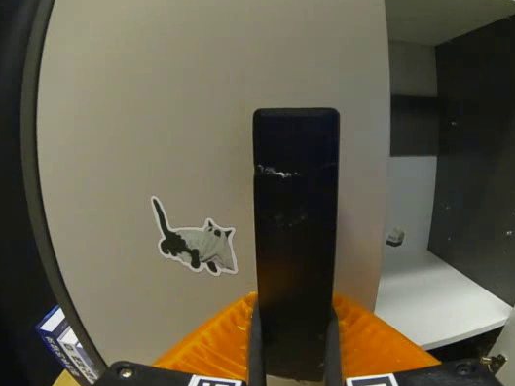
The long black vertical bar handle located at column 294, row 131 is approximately 0.028 meters in width.
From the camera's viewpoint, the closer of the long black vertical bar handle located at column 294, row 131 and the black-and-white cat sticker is the long black vertical bar handle.
